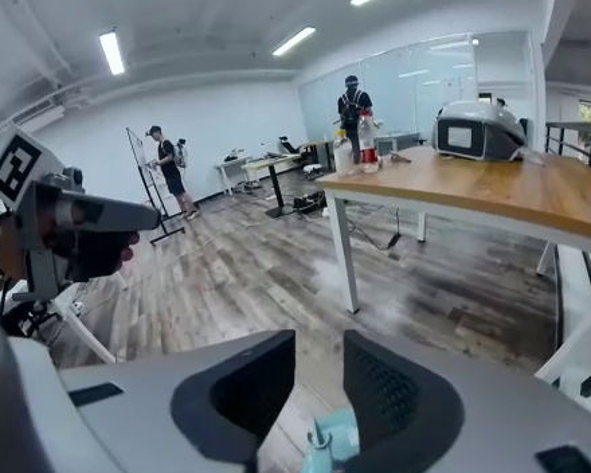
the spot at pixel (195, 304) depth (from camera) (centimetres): 149.6
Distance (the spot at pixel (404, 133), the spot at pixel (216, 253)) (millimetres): 3543
